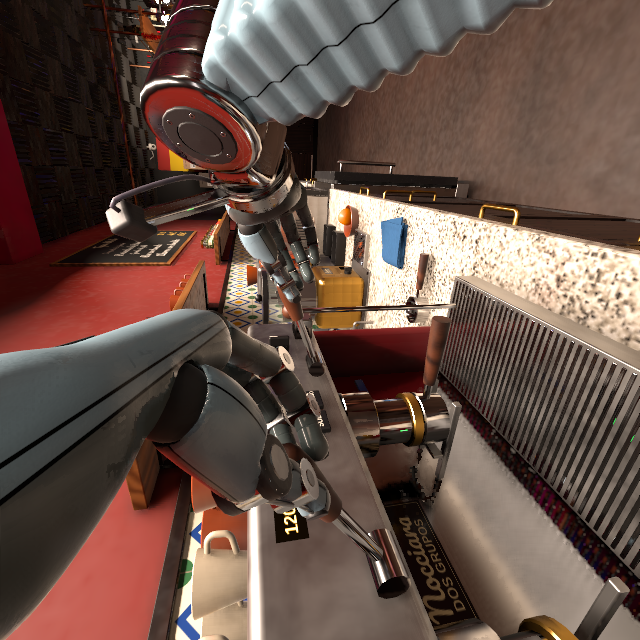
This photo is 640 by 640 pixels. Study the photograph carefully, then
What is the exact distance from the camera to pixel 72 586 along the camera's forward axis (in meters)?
0.602

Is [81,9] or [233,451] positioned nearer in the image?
[233,451]

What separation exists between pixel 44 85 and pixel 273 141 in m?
4.377

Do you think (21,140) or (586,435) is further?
(21,140)

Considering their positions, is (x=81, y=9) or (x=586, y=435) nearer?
(x=586, y=435)

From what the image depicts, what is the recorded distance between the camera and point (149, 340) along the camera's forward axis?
3.74 inches

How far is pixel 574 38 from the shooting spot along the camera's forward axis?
4.597ft

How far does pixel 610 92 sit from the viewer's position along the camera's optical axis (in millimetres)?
1271

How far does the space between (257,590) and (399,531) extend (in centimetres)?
23.5

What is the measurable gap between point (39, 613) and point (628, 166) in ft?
6.576

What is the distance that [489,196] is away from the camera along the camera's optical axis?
6.333 feet

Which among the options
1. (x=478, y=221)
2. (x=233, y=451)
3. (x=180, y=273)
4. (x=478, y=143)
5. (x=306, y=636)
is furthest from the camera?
(x=180, y=273)

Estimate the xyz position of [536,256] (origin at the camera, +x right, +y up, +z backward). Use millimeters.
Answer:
(347, 102, -542)

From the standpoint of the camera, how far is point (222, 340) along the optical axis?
13.4 centimetres

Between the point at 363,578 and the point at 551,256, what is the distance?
50.7 cm

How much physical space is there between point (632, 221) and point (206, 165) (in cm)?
138.6

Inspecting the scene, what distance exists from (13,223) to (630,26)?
3.557 meters

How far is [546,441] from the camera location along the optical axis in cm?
47.9

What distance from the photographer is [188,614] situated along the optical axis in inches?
22.28

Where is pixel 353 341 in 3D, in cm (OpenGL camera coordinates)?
(6.9, -4.4, -69.6)

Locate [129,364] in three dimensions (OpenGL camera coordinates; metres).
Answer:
(-0.046, -0.011, -0.081)

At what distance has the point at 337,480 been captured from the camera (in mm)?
316

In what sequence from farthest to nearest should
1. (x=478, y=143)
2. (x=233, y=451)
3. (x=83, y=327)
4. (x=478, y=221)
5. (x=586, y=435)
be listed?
(x=478, y=143)
(x=83, y=327)
(x=478, y=221)
(x=586, y=435)
(x=233, y=451)
